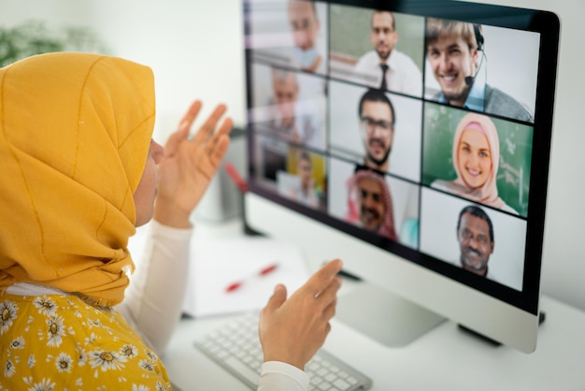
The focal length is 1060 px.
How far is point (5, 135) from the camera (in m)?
1.407
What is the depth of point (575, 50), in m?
1.675
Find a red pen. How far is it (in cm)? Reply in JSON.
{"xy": [257, 274], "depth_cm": 198.2}
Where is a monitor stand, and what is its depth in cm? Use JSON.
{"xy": [384, 315], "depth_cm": 182.1}
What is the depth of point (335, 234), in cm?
182.8
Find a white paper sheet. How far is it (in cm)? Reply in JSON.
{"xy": [243, 269], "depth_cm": 200.5}
